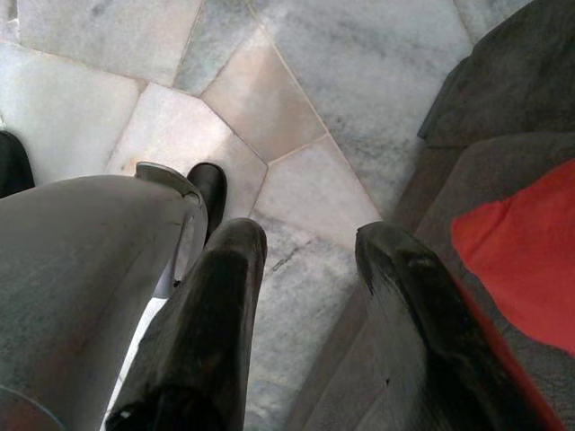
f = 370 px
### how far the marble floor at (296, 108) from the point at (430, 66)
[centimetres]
23.3 cm.

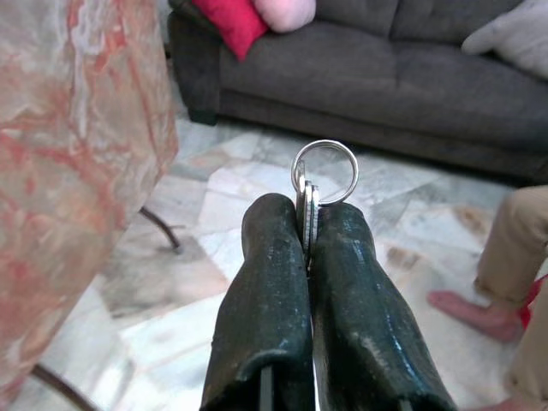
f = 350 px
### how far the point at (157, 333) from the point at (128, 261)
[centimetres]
24.1 cm.

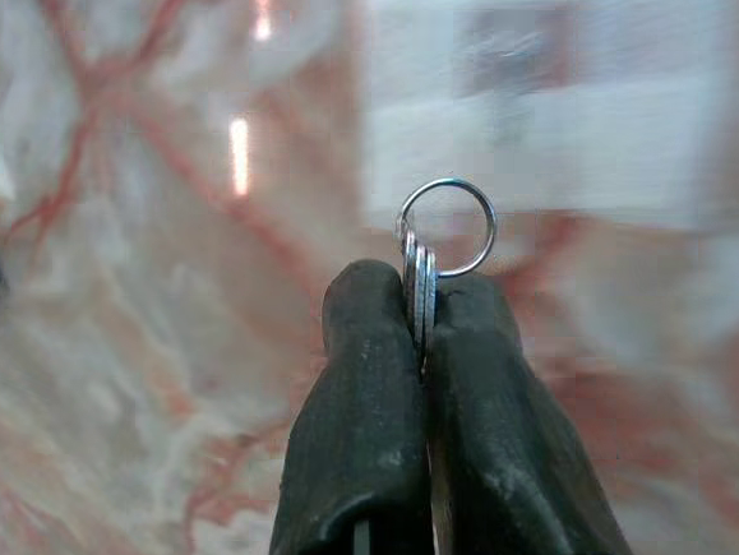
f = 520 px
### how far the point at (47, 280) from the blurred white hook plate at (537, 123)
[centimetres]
22.9 cm.

